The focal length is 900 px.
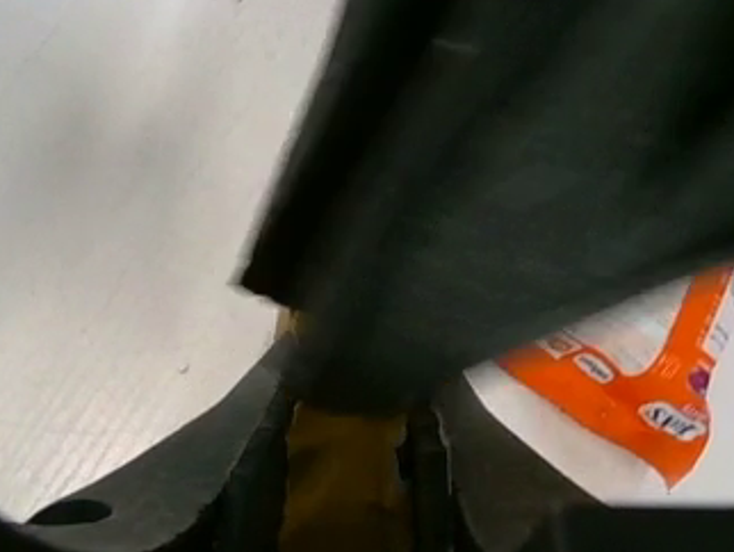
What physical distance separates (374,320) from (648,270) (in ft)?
0.09

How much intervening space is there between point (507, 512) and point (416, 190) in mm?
29

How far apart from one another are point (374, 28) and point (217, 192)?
22.5 centimetres

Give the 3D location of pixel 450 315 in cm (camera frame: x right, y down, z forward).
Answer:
(0.8, 0.4, 8.7)

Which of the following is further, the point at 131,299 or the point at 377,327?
the point at 131,299

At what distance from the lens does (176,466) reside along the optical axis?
8.9cm

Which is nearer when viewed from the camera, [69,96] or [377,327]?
[377,327]

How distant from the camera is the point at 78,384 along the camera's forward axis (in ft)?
0.90

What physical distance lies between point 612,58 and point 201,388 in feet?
0.81

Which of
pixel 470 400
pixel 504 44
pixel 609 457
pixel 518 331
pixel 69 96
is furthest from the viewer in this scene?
pixel 609 457

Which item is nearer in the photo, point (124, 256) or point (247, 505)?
point (247, 505)

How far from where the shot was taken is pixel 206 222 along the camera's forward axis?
297mm

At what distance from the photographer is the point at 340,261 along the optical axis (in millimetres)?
85

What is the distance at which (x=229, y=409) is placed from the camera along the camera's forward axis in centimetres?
10.7

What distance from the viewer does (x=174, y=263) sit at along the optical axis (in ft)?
0.96

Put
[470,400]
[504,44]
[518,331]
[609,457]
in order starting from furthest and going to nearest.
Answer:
[609,457] > [470,400] > [518,331] > [504,44]

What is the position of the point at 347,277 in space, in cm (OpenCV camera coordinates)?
(-0.2, 0.0, 8.4)

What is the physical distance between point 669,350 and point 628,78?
34.5 centimetres

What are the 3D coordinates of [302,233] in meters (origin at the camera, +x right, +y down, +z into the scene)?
(-0.007, -0.005, 0.096)

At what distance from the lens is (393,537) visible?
0.10 metres

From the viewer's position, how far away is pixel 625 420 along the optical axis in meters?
0.40

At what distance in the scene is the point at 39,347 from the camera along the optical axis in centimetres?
26.8

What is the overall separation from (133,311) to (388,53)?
21.9 centimetres
